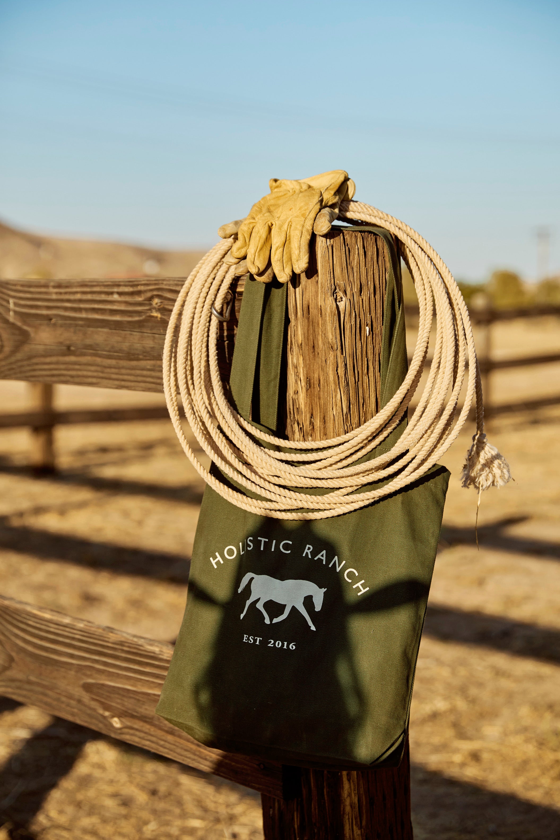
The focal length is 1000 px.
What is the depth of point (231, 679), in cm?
121.7
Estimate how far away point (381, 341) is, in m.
1.25
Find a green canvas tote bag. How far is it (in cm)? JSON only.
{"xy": [304, 591], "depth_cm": 118.8}
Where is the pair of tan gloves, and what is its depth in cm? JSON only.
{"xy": [286, 224], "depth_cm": 123.4}
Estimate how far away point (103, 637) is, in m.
1.54
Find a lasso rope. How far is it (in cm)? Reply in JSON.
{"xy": [347, 446], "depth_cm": 122.5}
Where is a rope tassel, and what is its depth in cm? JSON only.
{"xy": [484, 465], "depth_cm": 127.7}
